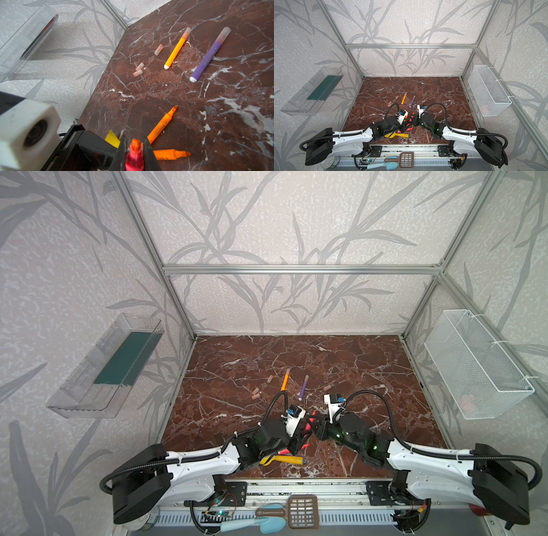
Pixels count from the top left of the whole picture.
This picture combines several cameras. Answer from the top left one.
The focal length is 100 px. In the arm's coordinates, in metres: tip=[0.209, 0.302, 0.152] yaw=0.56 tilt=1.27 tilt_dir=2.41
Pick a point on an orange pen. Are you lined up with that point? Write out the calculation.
Orange pen: pixel (175, 49)
Going straight down, the gripper lands at: (132, 141)
Gap right in the picture ≈ 0.064 m
Gap up in the picture ≈ 0.238 m
Picture right, in the arm's axes = (cos(yaw), sin(yaw)) = (cos(0.56), sin(0.56)) = (0.847, 0.531)
Picture up, in the arm's axes = (-sin(yaw), cos(yaw)) = (-0.531, 0.847)
Move = gap right · picture right + gap up · picture up = 0.064 · (0.847, 0.531) + 0.238 · (-0.531, 0.847) = (-0.072, 0.236) m
Target = tip + move = (0.209, 0.302) + (-0.072, 0.236) = (0.137, 0.538) m
Distance to move = √((-0.072)² + 0.236²) = 0.247 m
Lined up (within 0.02 m)? 0.247 ≥ 0.02, so no
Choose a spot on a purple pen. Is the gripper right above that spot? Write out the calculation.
Purple pen: pixel (207, 57)
Going straight down, the gripper lands at: (132, 141)
Gap right in the picture ≈ 0.110 m
Gap up in the picture ≈ 0.157 m
Picture right, in the arm's axes = (cos(yaw), sin(yaw)) = (cos(0.56), sin(0.56)) = (0.847, 0.531)
Picture up, in the arm's axes = (-sin(yaw), cos(yaw)) = (-0.531, 0.847)
Move = gap right · picture right + gap up · picture up = 0.110 · (0.847, 0.531) + 0.157 · (-0.531, 0.847) = (0.010, 0.191) m
Target = tip + move = (0.209, 0.302) + (0.010, 0.191) = (0.219, 0.493) m
Distance to move = √(0.010² + 0.191²) = 0.191 m
Lined up (within 0.02 m)? 0.191 ≥ 0.02, so no
